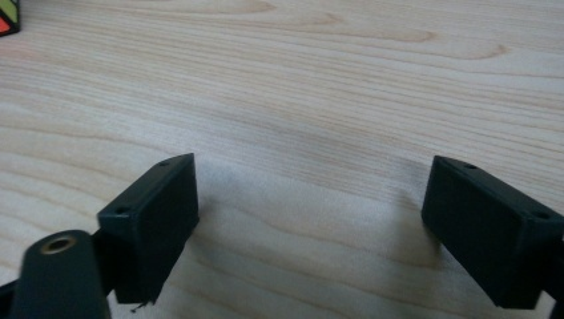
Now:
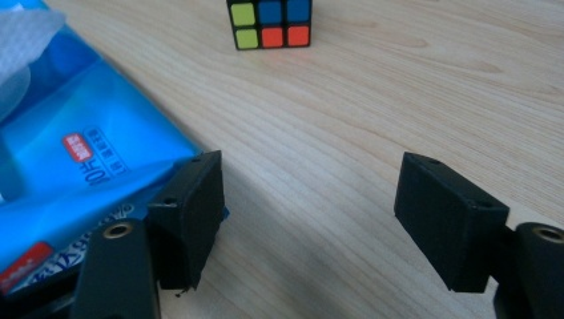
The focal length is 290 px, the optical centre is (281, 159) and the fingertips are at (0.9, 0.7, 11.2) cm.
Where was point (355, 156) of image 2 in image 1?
[76, 183]
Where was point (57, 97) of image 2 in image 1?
out of view
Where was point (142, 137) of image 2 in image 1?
out of view
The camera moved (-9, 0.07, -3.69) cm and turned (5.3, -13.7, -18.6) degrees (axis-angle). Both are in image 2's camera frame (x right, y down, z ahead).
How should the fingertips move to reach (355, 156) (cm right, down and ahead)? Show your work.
In image 1: (76, 183)
Lens distortion: small
Corrected for the turn = (76, 183) rotated by (-5.3, 13.7, 18.6) degrees = (164, 157)
Parallax in x = 164 - 355 = -191 px
Pixels from centre = 164 - 281 = -117 px
Depth = (focal length × move right - pixels from centre × move ahead) / parallax = (290 × (-9) - (-117) × (-3.69)) / (-191) = (-2610 - 431.73) / (-191) = -3041.73 / (-191) = 15.9 cm
Right of the camera = (x - centre x) × depth / focal length = (355 - 281) × 15.9 / 290 = 4.1 cm
Down from the camera = (y - centre y) × depth / focal length = (156 - 159) × 15.9 / 290 = -0.2 cm
From the fingertips = (right, down, depth) - fingertips = (4.1, -0.2, 15.9) - (0.9, 0.7, 11.2) = (3.2, -0.9, 4.7) cm
Between the fingers? no
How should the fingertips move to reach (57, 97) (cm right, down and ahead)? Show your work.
In image 1: out of view, so can't triangulate
Estimated depth ≈ 16.2 cm
Right of the camera = (x - centre x) × depth / focal length = (57 - 281) × 16.2 / 290 = -12.5 cm
Down from the camera = (y - centre y) × depth / focal length = (97 - 159) × 16.2 / 290 = -3.5 cm
From the fingertips = (right, down, depth) - fingertips = (-12.5, -3.5, 16.2) - (0.9, 0.7, 11.2) = (-13.4, -4.2, 5.0) cm
Between the fingers? no
